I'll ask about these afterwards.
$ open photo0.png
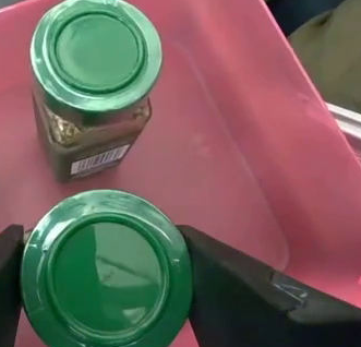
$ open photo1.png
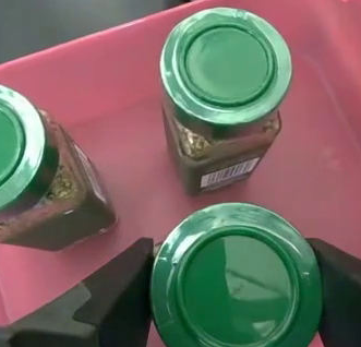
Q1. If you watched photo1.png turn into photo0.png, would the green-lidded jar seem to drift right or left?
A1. left

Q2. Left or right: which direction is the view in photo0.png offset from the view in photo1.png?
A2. right

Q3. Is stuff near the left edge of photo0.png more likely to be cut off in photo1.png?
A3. no

